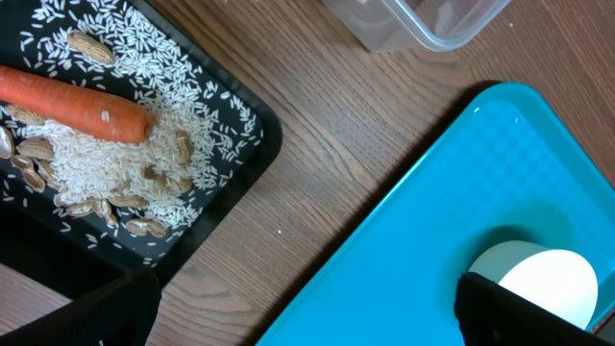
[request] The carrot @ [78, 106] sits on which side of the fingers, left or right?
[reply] The side of the gripper that the carrot @ [78, 106] is on is the left.
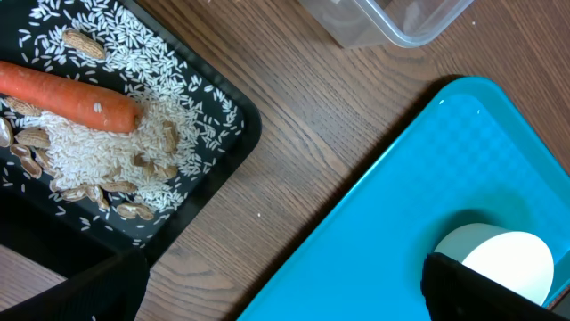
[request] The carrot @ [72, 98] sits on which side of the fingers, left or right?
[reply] The side of the gripper that the carrot @ [72, 98] is on is the left.
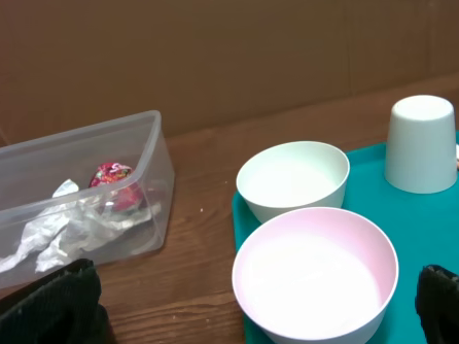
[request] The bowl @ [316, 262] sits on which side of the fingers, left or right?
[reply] The side of the gripper that the bowl @ [316, 262] is on is the right.
